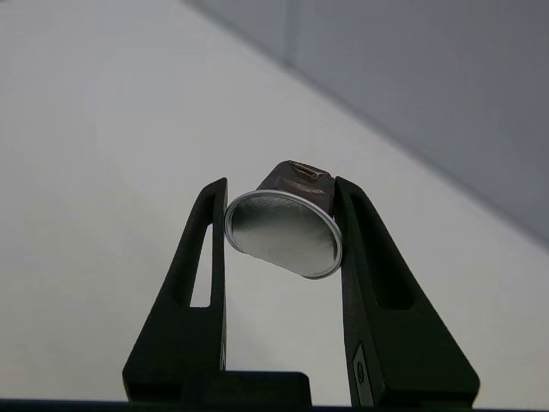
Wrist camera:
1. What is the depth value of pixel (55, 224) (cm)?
32.4 centimetres
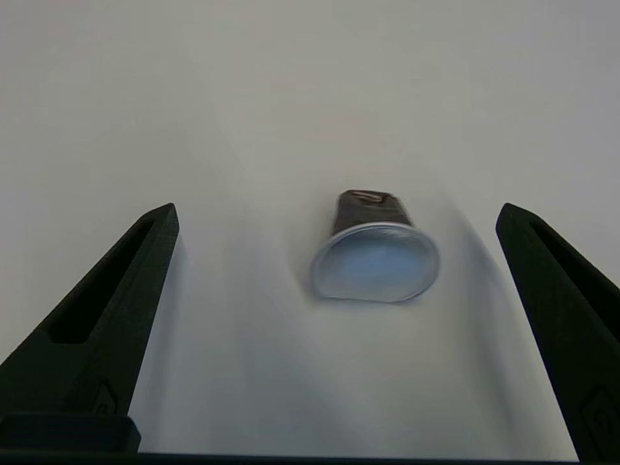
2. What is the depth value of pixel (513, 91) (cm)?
21.6 centimetres
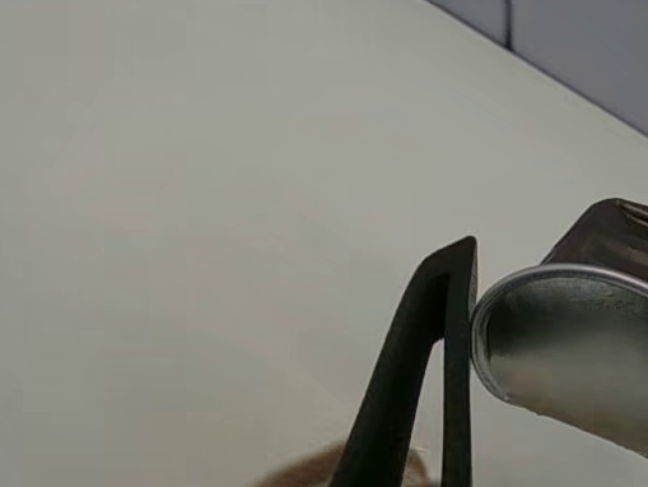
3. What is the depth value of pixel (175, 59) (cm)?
32.8 centimetres
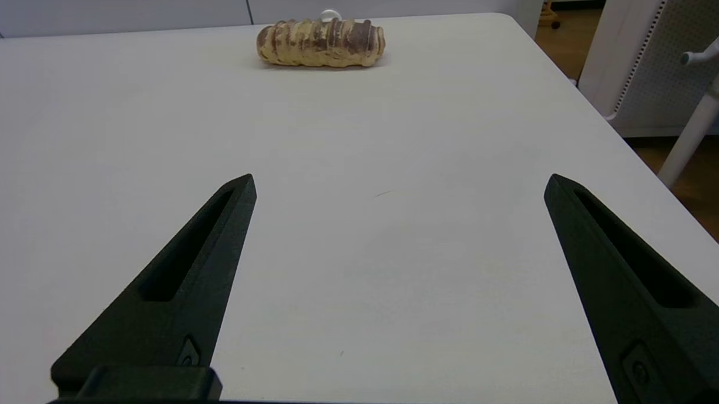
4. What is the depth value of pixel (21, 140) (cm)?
39.6 centimetres
